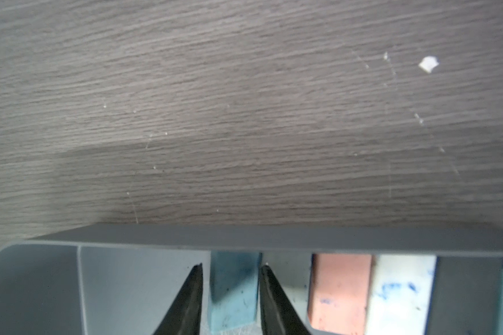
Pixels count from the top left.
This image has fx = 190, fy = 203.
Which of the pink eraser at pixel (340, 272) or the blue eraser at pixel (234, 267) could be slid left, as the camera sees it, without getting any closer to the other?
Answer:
the blue eraser
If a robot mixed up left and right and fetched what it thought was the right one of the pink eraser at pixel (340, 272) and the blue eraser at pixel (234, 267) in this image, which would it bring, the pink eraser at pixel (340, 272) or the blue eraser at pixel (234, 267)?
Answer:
the blue eraser
